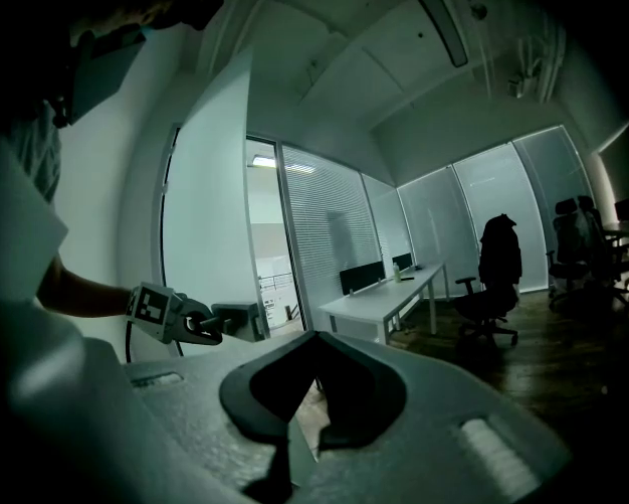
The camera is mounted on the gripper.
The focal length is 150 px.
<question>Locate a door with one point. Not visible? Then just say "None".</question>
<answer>(206, 226)</answer>
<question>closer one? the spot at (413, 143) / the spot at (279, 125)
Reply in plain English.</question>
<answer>The spot at (279, 125) sits closer.</answer>
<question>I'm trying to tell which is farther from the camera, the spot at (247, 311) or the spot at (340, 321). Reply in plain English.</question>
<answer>The spot at (340, 321), it's more distant.</answer>
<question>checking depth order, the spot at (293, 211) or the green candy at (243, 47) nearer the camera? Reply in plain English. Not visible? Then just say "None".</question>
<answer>None</answer>
